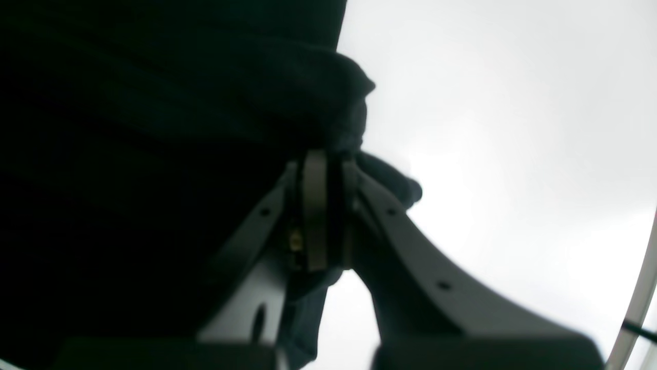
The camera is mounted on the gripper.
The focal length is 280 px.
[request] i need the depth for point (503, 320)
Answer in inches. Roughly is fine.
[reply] 2 inches
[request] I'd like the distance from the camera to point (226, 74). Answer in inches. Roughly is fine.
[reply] 6 inches
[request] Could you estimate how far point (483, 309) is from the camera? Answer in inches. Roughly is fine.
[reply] 2 inches
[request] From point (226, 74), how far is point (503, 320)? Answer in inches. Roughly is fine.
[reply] 6 inches
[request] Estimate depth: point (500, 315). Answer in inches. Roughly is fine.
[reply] 2 inches
